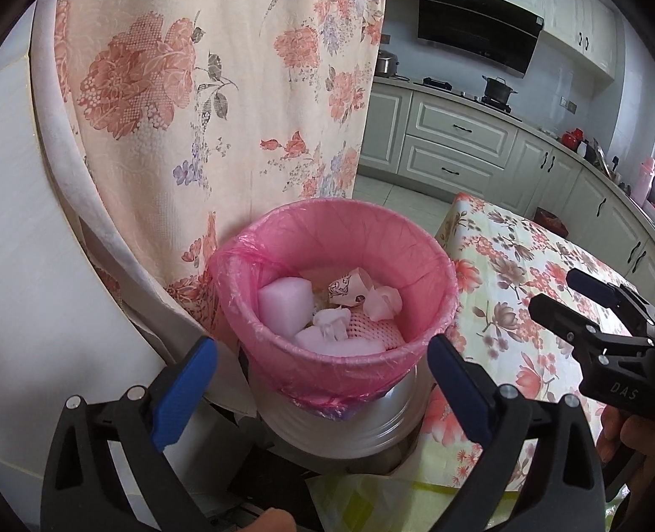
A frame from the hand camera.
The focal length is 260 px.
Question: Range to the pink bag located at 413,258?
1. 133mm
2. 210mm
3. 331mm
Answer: 3

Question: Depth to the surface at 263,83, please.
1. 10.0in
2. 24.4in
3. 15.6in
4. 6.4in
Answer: 1

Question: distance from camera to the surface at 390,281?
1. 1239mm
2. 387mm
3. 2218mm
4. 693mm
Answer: 2

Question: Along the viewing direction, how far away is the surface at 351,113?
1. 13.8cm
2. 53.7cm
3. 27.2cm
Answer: 2

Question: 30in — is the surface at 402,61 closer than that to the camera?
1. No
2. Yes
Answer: 1

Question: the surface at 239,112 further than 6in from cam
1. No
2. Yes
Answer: 2

